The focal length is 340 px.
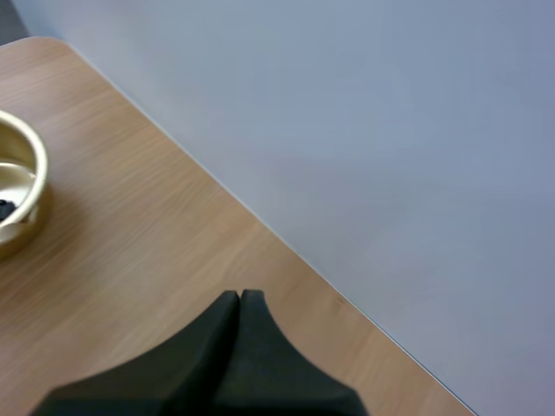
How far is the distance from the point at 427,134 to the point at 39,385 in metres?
0.376

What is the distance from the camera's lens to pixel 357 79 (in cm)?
20.1

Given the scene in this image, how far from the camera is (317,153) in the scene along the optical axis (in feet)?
0.877

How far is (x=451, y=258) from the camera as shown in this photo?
0.785 feet

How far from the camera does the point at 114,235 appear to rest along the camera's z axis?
37.9 centimetres

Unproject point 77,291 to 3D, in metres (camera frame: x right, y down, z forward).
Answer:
(-0.203, 0.085, 0.345)

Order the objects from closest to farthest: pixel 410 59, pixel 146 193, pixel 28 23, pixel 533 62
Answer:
1. pixel 533 62
2. pixel 410 59
3. pixel 146 193
4. pixel 28 23

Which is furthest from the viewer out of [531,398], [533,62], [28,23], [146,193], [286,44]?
[28,23]

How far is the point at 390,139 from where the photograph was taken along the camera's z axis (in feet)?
0.696

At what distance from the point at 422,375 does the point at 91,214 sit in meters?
0.408

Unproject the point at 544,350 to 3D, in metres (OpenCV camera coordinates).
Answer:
(0.186, 0.099, 0.232)

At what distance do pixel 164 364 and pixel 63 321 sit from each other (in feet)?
1.101

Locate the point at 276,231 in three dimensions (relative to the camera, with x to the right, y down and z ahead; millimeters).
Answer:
(-1, 28, 407)

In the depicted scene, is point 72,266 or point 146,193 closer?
point 72,266

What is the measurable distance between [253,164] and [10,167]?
27.6 centimetres

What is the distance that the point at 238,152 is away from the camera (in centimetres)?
35.1

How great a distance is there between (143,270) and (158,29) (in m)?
0.239

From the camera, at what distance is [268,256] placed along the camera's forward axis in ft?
1.308

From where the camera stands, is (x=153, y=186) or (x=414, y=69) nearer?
(x=414, y=69)

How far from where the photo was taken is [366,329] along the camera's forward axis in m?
0.377

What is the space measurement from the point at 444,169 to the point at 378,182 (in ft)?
0.166

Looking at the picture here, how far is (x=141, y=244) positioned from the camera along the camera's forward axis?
1.243 ft

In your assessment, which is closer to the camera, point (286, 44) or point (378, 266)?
point (286, 44)
